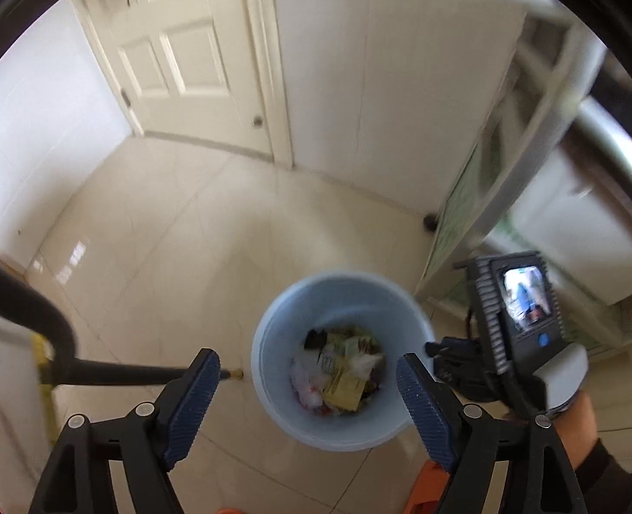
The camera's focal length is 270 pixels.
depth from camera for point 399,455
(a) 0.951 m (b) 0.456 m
b
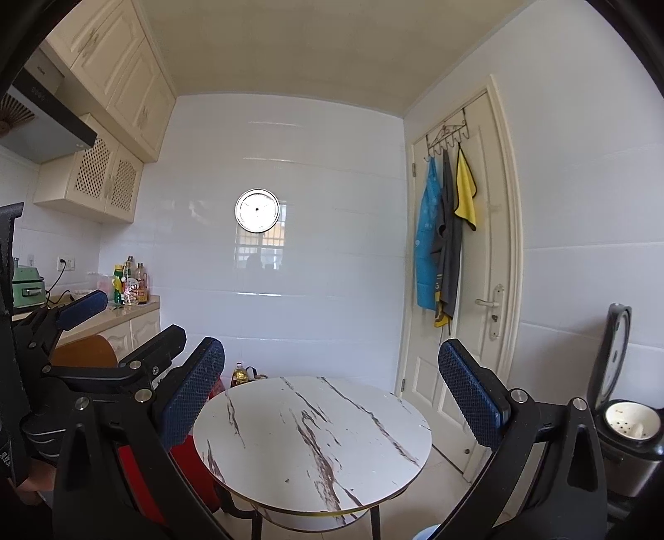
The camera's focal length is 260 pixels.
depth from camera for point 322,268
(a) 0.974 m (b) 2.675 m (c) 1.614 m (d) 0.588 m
c
